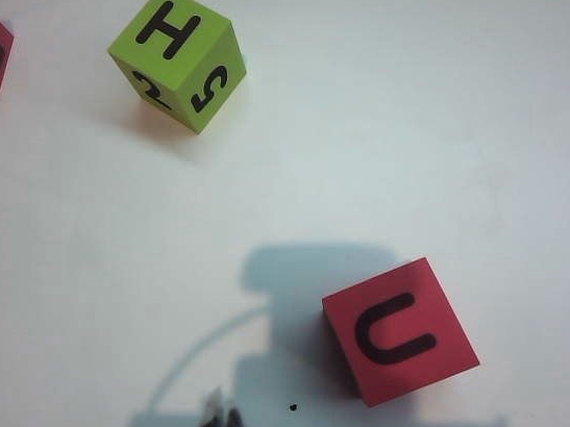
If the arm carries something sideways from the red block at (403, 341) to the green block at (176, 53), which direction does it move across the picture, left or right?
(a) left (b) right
(a) left
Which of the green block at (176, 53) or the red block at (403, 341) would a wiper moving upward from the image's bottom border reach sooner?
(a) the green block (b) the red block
(b) the red block
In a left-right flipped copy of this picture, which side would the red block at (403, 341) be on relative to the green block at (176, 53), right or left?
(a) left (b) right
(a) left
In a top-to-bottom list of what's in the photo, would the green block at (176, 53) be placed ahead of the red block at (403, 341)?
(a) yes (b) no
(a) yes
